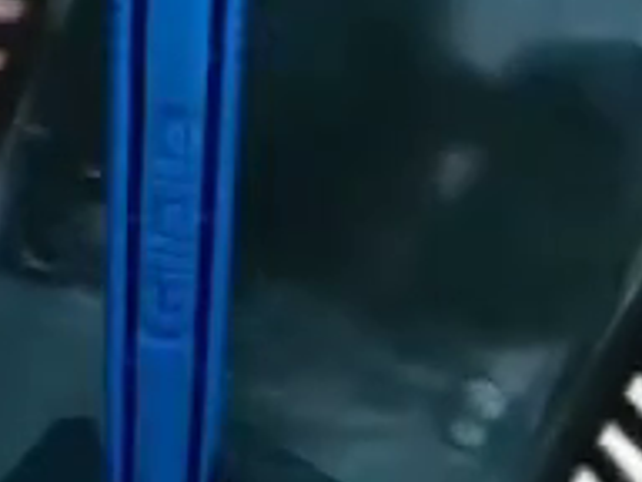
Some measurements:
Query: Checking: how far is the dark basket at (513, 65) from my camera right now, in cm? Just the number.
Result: 14.3
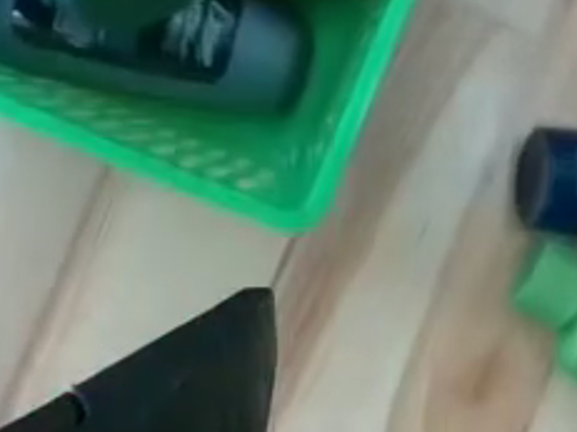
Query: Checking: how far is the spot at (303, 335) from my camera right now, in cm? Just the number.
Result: 23.5
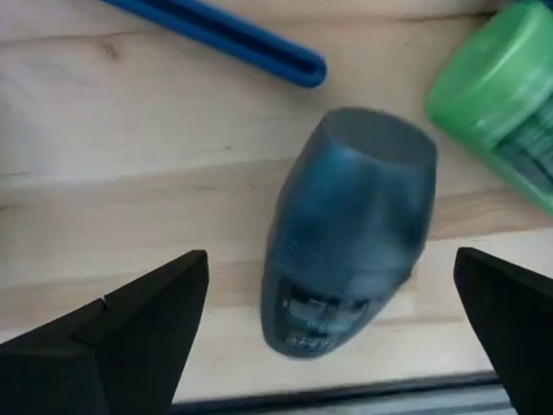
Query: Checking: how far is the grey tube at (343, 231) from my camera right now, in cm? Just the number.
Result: 9.5
